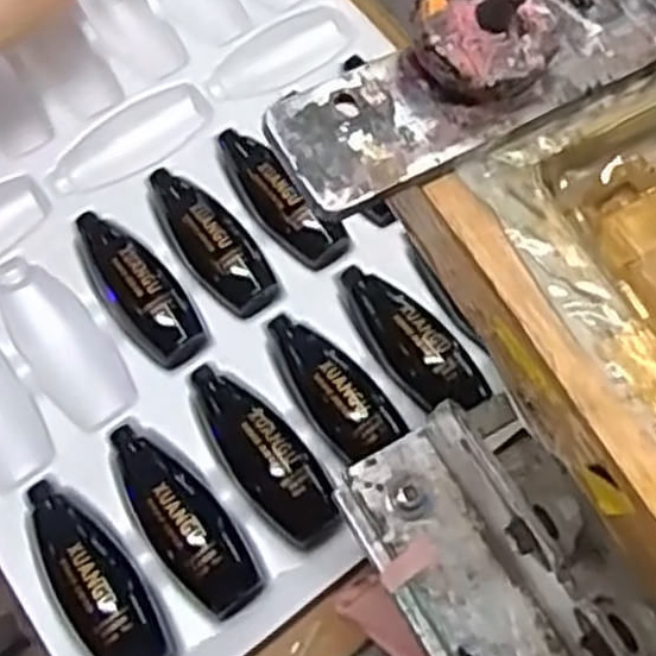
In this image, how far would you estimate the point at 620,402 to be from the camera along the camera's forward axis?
0.193 m

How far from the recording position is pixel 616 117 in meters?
0.221

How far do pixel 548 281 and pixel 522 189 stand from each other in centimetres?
2.3

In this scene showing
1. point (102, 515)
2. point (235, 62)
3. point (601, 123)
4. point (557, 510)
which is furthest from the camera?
point (235, 62)

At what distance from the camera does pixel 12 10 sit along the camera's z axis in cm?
47.0

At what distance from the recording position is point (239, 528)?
46.0cm

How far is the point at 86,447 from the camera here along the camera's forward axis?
0.472 metres

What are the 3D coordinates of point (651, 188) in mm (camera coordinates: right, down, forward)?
(83, -36, 238)

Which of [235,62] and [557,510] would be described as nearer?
[557,510]

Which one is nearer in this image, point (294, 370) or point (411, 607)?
point (411, 607)

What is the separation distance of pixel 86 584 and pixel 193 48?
13.20 inches

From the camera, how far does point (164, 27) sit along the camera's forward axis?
582 mm

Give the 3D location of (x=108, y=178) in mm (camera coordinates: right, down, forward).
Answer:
(-132, -90, 531)

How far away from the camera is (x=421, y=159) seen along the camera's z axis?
0.201 m

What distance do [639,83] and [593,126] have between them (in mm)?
19

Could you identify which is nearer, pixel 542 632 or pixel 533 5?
pixel 533 5

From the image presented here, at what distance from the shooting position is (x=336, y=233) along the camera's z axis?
1.704 feet

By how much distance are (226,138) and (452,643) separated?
12.89 inches

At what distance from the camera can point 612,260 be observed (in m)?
0.229

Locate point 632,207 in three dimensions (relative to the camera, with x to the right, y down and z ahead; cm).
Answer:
(7.7, -3.1, 23.5)

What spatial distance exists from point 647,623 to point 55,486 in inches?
11.25

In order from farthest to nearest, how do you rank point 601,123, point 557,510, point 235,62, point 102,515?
point 235,62
point 102,515
point 557,510
point 601,123

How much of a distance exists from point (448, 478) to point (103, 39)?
37.6cm
